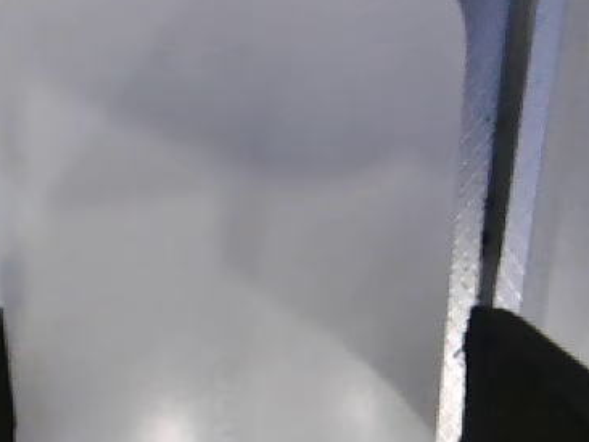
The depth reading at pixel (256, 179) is 11.2 centimeters.
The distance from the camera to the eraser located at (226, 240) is 11.4 centimeters.
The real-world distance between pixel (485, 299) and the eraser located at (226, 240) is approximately 6.9 centimeters.
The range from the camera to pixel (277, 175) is 11.3 centimeters.
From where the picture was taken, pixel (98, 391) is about 11.9 centimeters away.
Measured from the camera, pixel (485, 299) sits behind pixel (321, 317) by 4.1 centimeters.
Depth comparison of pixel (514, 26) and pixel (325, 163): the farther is pixel (514, 26).
